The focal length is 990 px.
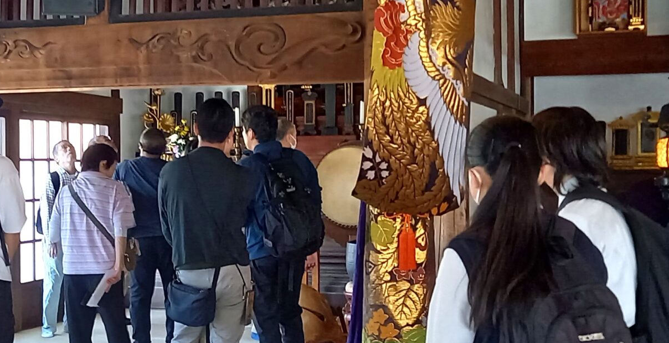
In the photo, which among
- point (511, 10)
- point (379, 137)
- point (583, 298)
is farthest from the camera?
point (511, 10)

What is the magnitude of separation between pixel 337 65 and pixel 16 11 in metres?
1.90

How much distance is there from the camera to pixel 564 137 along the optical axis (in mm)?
2272

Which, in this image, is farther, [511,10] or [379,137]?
[511,10]

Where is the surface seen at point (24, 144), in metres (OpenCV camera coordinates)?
(-2.29, -0.20, 7.16)

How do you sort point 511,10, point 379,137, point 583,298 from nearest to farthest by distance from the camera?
point 583,298 < point 379,137 < point 511,10

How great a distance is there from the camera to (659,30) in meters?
8.05

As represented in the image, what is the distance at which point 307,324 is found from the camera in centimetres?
553

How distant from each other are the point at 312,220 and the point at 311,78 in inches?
29.2

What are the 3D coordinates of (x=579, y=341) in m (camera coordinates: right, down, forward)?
(0.45, 0.31, 1.86)

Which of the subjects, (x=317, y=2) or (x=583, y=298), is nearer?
(x=583, y=298)

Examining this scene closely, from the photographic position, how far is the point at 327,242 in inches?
302

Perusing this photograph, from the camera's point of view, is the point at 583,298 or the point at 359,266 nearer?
the point at 583,298

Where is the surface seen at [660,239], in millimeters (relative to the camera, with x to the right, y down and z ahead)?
(719, 151, 2264)

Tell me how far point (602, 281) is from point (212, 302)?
2.14 meters

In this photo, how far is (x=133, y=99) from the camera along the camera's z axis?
8951mm

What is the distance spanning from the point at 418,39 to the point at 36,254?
4005 millimetres

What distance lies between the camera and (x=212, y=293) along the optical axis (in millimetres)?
3810

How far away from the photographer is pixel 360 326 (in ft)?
16.6

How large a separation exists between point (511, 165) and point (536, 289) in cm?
24

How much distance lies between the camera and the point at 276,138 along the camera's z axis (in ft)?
15.9

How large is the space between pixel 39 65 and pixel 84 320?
1.56m

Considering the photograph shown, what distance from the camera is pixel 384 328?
15.7 ft
